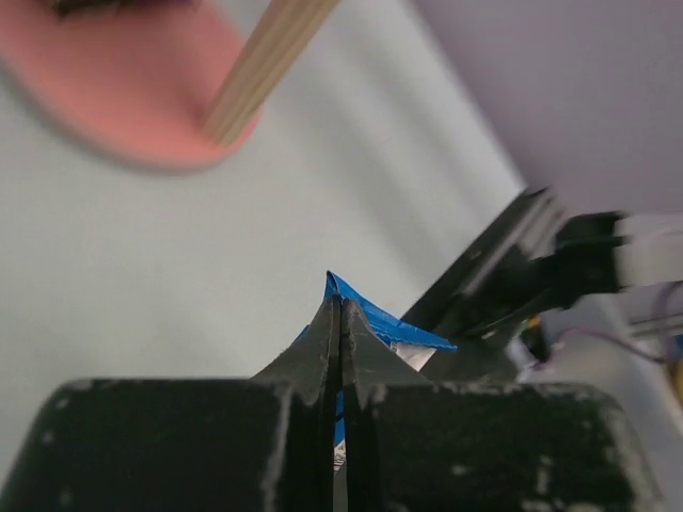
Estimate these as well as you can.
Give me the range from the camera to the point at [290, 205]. roughly 37.6 centimeters
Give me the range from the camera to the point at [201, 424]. roughly 3.2 centimeters
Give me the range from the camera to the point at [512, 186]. roughly 68.1 centimeters
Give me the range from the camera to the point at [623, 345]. roughly 71.4 centimeters
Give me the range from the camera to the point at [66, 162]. roughly 27.1 centimeters
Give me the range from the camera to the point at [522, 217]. roughly 64.9 centimeters
